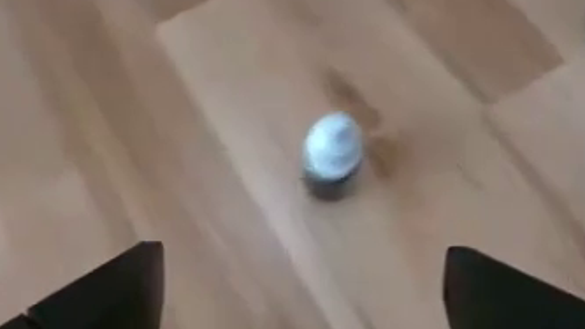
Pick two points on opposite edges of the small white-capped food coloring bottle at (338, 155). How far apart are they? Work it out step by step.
Physical span ~ 1.9 cm
Endpoints: (303, 155), (362, 155)
Apparent span = 362 - 303 = 59 px
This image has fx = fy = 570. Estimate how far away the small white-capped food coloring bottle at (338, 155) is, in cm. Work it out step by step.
Depth = focal length * physical span / apparent span = 570 * 1.9 / 59 = 18.4 cm
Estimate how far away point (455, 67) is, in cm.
22.3
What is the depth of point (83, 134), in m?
0.224
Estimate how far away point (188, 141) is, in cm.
21.9
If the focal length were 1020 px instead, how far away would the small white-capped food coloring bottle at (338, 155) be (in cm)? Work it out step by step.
Depth = focal length * physical span / apparent span = 1020 * 1.9 / 59 = 32.8 cm
